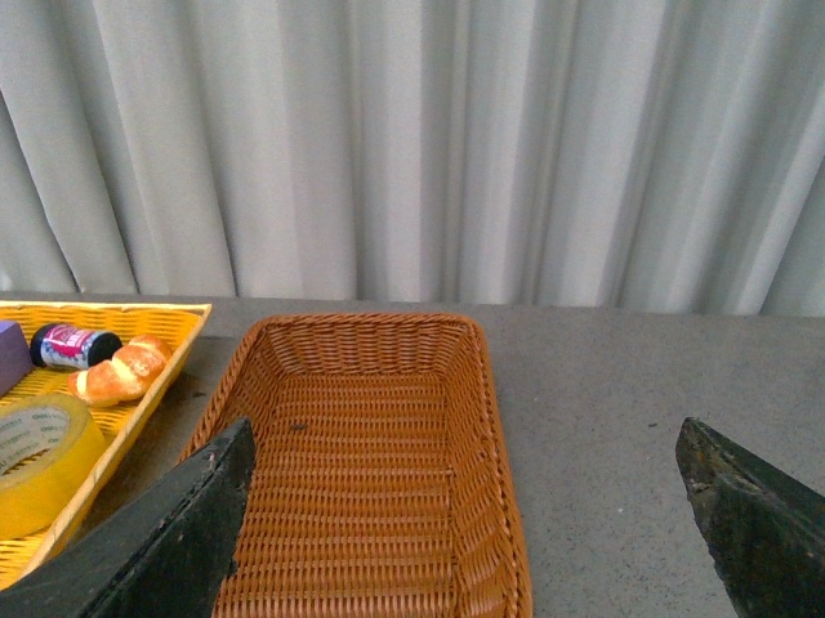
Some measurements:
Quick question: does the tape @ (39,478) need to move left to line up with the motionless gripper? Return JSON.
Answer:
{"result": false}
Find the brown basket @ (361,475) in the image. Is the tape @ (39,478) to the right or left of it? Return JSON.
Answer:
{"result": "left"}
